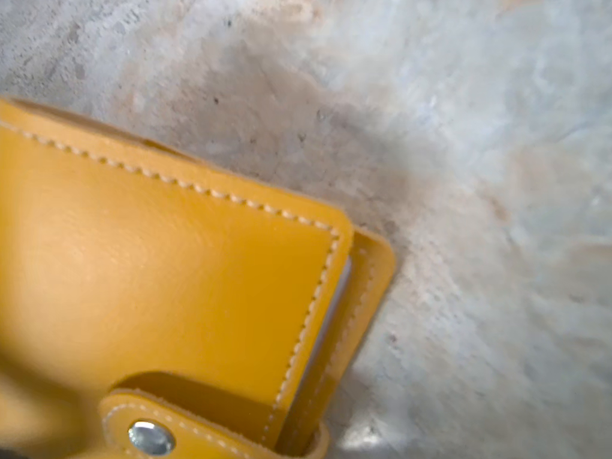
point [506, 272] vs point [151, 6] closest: point [506, 272]
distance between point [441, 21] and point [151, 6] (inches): 3.4
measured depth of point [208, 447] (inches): 2.9
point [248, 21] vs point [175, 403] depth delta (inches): 1.1
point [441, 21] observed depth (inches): 3.4
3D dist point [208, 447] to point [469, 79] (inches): 3.2
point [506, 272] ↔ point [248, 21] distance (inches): 3.2
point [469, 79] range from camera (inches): 3.3
